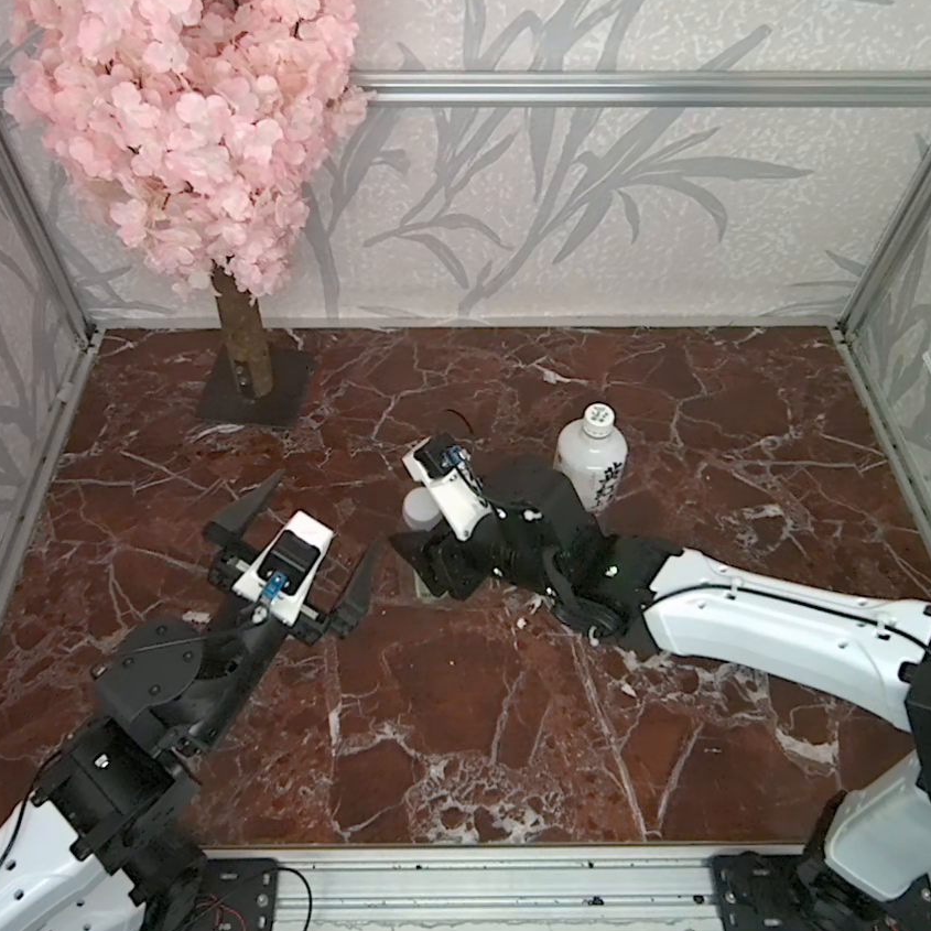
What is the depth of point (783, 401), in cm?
114.3
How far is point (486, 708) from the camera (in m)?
0.870
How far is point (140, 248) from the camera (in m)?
0.749
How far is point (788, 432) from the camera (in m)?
1.105
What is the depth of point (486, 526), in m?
0.718
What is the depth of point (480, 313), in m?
1.266
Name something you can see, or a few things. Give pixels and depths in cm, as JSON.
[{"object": "pink blossom artificial tree", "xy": [219, 115], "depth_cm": 65.0}, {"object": "dark metal tree base plate", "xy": [224, 400], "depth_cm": 113.5}]
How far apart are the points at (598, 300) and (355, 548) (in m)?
0.549
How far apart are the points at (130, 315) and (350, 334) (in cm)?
35.0
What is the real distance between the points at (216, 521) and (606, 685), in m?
0.495
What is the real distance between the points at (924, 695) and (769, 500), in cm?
62.2
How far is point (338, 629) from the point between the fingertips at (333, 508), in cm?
9.8
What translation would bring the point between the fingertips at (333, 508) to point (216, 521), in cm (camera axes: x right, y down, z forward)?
-8.2, 0.1, -6.3
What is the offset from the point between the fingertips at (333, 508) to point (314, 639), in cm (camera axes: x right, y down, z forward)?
-0.8, 9.4, -5.4
